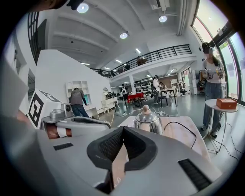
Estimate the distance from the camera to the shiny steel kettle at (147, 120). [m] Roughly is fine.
0.2 m from the camera.
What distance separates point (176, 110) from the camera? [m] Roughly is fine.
1.7 m.
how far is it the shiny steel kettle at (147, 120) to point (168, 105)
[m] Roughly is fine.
It's about 2.9 m.
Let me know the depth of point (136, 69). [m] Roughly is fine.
Estimated at 4.3 m.
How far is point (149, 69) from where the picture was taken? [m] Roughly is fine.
It's roughly 4.0 m from the lens.
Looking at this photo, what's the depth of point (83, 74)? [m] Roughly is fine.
2.4 m from the camera.
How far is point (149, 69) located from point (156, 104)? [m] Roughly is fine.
I'd say 2.8 m.
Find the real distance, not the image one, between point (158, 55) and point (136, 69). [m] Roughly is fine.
Looks like 2.1 m.
